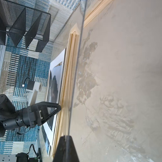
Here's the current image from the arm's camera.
From the lens, the spot at pixel column 29, row 54 is about 31.9 inches away.
Going straight from the spot at pixel column 29, row 54 to the spot at pixel column 60, row 160 covers 35.1 inches.
The estimated depth of the spot at pixel column 64, row 27 from the camera is 21.7 inches.
The distance between the camera and the spot at pixel column 77, row 54 comes out to 13.3 inches.
The direct distance between the spot at pixel column 153, row 100 and the spot at pixel column 56, row 152 works out to 4.6 inches.
